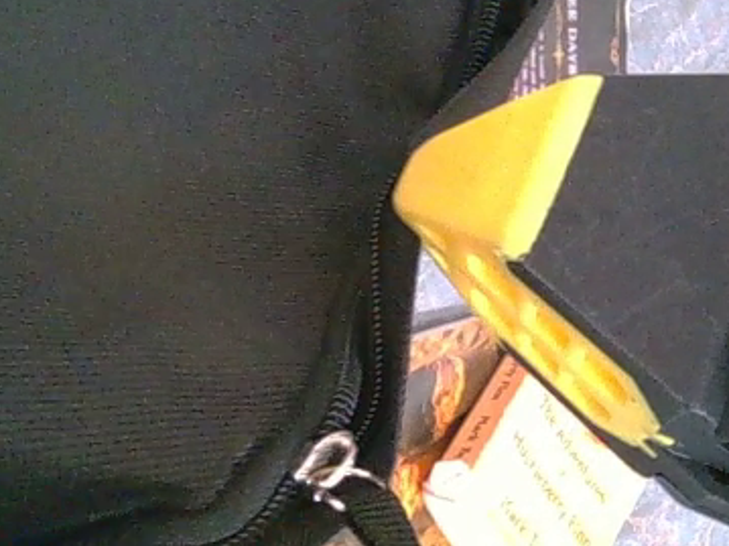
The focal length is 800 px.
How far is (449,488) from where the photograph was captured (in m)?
0.320

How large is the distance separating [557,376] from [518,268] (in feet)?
0.110

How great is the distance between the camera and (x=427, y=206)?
0.140m

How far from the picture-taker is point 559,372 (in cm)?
14.0

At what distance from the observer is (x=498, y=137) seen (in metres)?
0.134

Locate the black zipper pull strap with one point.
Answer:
[380, 528]

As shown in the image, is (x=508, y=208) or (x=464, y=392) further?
(x=464, y=392)

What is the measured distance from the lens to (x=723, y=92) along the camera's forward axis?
0.399ft

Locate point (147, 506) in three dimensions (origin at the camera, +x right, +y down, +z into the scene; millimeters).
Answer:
(-45, 49, 167)

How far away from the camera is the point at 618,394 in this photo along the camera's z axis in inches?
4.81

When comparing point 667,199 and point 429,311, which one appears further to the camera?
point 429,311

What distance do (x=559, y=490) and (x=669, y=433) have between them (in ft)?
0.850

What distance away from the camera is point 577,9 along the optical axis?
38.0 cm

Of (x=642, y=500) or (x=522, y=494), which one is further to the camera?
(x=642, y=500)

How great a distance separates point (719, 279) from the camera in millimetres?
111

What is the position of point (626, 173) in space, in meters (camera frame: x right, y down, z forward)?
(0.040, -0.015, 0.120)

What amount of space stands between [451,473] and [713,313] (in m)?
0.224
